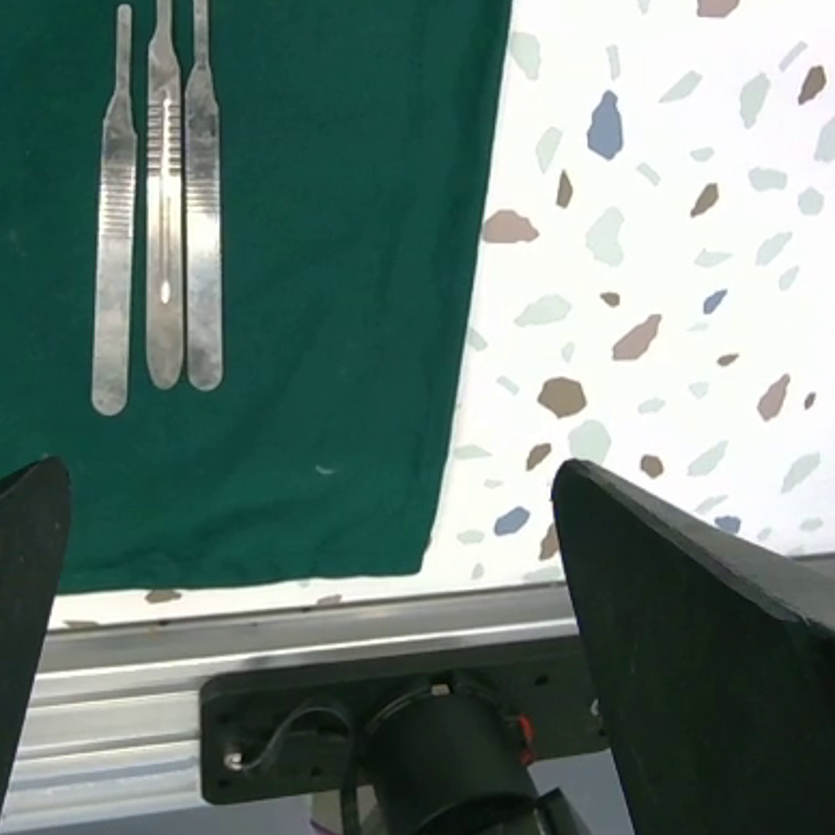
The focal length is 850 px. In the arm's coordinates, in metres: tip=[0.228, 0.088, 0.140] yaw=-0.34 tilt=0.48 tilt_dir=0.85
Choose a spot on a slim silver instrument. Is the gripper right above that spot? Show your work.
Slim silver instrument: pixel (203, 112)
Where the gripper would land: (235, 266)
Error right in the picture ≈ -0.007 m
Error up in the picture ≈ 0.047 m
Picture right, in the arm's axes = (cos(yaw), sin(yaw)) = (cos(-0.34), sin(-0.34)) = (0.943, -0.333)
Picture up, in the arm's axes = (-sin(yaw), cos(yaw)) = (0.333, 0.943)
Move = error right × picture right + error up × picture up = -0.007 × (0.943, -0.333) + 0.047 × (0.333, 0.943) = (0.009, 0.047) m
New position = tip + move = (0.228, 0.088) + (0.009, 0.047) = (0.237, 0.135) m
Length of the move = √(0.009² + 0.047²) = 0.048 m
Lined up (within 0.02 m)? 0.048 ≥ 0.02, so no
